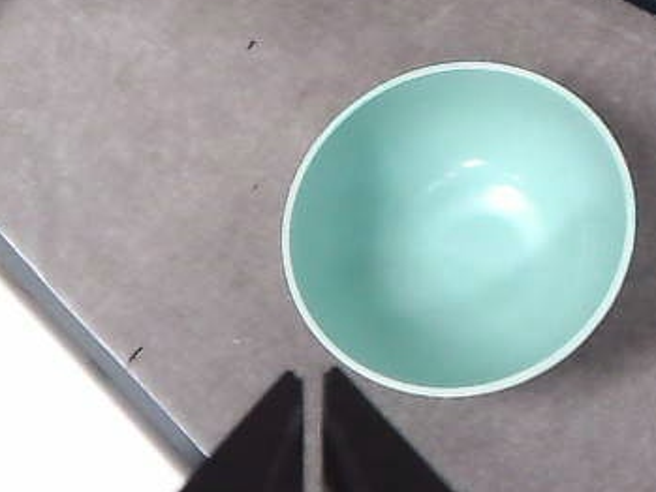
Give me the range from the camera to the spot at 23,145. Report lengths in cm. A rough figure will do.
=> roughly 44 cm
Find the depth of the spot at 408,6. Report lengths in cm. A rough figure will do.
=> roughly 39 cm
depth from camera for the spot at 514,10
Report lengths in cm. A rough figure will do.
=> roughly 37 cm
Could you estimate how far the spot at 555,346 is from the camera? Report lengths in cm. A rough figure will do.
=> roughly 27 cm
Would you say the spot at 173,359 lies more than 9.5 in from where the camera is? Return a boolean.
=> true
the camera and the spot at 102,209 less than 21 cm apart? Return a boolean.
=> false
